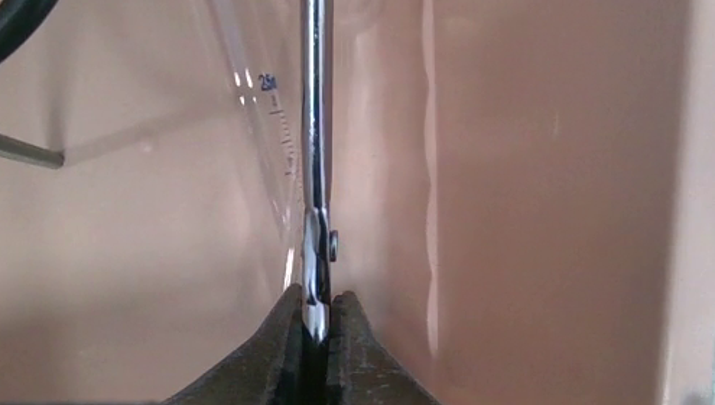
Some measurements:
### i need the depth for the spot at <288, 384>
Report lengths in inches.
3.5 in

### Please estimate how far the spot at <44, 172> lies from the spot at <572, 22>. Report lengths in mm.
175 mm

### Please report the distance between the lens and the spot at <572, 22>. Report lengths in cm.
12.3 cm

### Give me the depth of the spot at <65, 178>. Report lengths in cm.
21.4 cm

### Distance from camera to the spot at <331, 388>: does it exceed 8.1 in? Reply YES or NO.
NO

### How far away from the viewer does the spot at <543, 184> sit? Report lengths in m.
0.139 m

